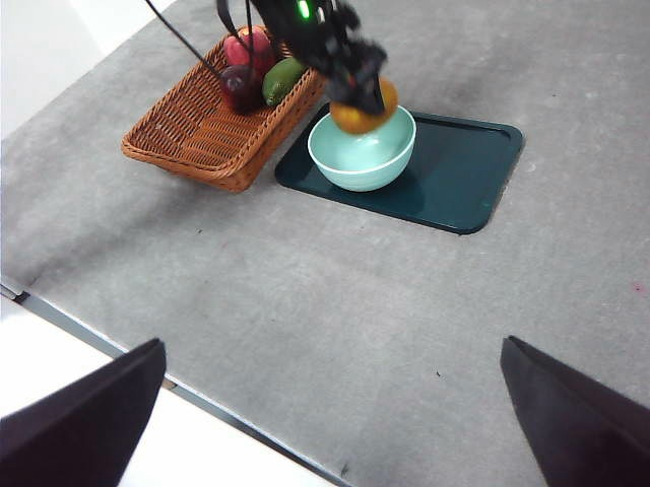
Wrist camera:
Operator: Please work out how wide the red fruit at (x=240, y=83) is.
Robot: 52 mm
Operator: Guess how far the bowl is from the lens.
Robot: 544 mm
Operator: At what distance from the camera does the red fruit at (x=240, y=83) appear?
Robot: 615 mm
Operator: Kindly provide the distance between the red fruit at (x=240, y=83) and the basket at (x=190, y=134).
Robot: 106 mm
